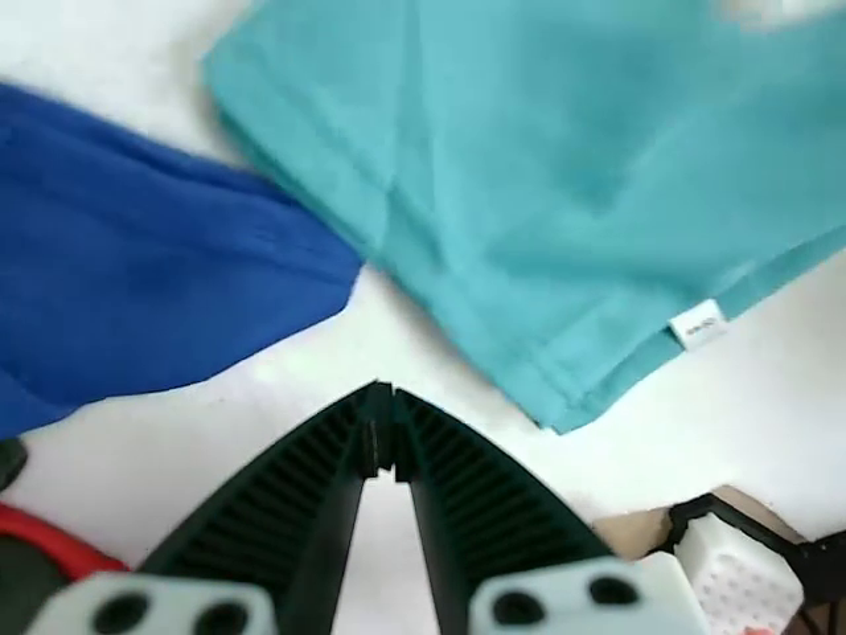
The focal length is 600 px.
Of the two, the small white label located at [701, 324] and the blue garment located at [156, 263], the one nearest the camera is the blue garment.
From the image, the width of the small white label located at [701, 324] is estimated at 14 mm.
